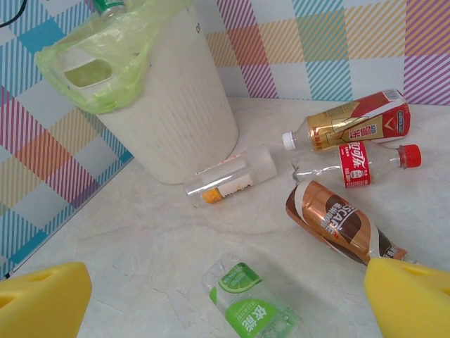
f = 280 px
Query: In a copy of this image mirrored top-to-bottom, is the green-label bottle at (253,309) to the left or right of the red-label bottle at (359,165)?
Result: left
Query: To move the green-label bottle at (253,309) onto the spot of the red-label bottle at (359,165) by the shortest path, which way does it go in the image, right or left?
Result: right
